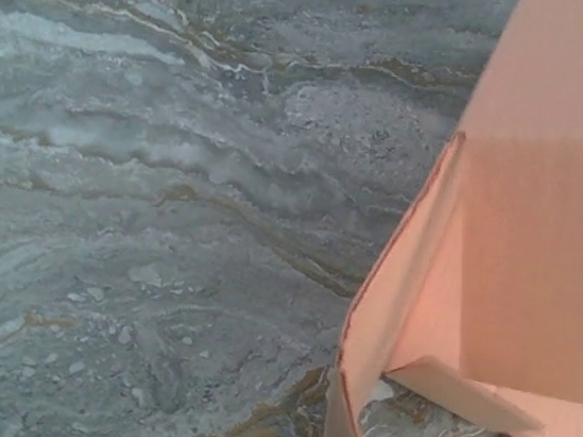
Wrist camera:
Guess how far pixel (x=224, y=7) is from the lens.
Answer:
0.265 meters
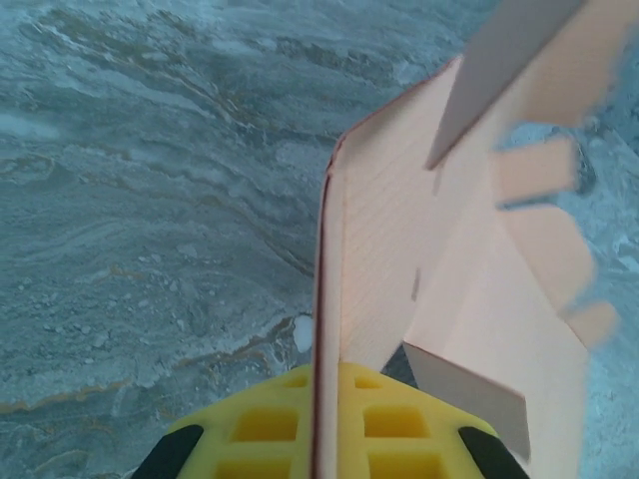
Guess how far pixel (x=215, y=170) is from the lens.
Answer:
0.232 meters
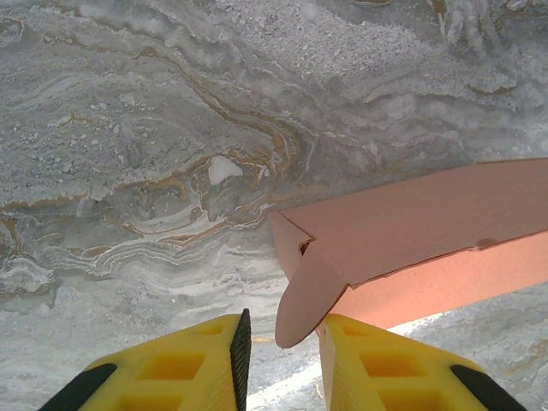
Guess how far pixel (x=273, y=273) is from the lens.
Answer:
0.222 meters
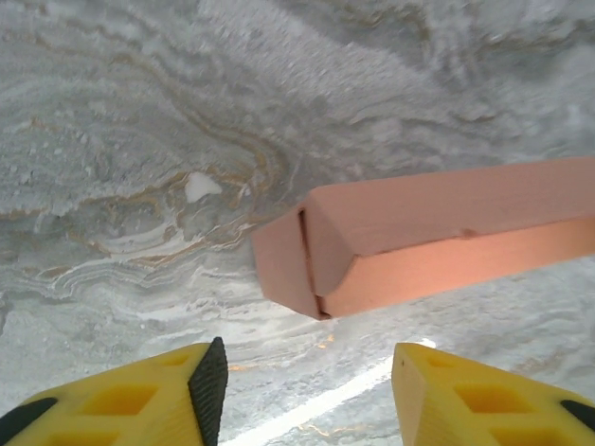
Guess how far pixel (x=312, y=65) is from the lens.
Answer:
0.253 meters
